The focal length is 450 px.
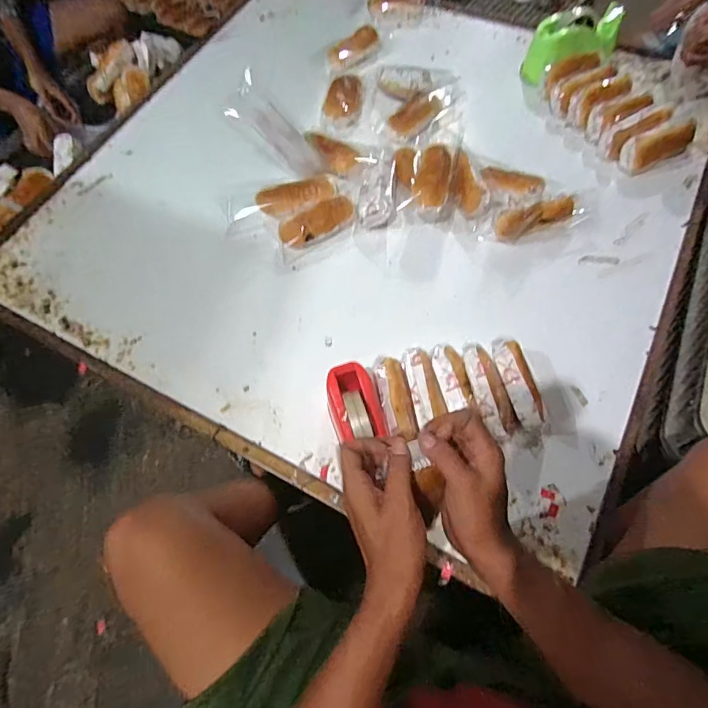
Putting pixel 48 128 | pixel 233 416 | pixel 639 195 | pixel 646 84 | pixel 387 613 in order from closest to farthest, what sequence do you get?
pixel 387 613 → pixel 233 416 → pixel 639 195 → pixel 646 84 → pixel 48 128

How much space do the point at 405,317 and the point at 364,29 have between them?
30.28 inches

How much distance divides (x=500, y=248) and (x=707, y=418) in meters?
0.420

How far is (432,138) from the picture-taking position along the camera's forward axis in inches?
36.39

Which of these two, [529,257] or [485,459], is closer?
[485,459]

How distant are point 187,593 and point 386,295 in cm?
55.6

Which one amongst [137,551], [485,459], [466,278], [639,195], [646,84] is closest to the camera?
[485,459]

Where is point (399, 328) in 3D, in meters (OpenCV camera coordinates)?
(0.080, -0.045, 0.791)

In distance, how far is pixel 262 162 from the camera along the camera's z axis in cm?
91.2

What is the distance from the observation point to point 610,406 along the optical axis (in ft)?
2.306

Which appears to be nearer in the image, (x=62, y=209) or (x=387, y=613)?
(x=387, y=613)

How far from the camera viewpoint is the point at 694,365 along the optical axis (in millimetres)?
747

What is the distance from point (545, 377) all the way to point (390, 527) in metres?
0.484

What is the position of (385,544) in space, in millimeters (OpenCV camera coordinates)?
(25, 153, 358)

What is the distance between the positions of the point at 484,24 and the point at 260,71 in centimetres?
57.6

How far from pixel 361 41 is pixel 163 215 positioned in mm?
645

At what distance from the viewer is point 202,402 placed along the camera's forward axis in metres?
0.741

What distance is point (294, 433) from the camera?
72.4 centimetres

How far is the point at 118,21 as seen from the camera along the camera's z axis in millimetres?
1320

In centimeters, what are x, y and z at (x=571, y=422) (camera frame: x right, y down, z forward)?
(34.2, 10.7, 70.1)

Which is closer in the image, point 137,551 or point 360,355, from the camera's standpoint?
point 137,551

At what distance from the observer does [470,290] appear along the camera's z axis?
31.51 inches

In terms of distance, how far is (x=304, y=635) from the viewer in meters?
0.458
